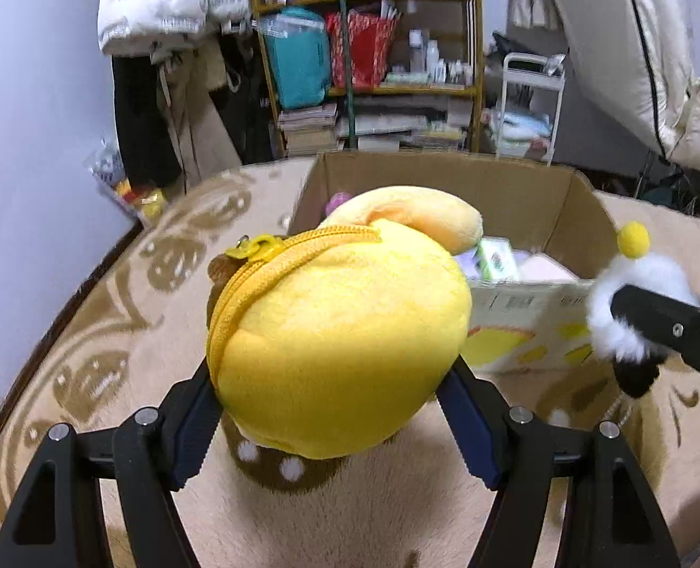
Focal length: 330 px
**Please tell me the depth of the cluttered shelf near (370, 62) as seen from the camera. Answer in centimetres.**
Roughly 84.3 cm

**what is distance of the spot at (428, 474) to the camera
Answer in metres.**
Roughly 0.197 m

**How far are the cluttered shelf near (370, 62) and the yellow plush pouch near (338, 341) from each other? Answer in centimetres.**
Roughly 102.8 cm

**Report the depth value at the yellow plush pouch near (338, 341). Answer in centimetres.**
Roughly 8.2 cm

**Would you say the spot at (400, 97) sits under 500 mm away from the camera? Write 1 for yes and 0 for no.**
0

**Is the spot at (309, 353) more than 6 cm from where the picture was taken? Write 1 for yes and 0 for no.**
1

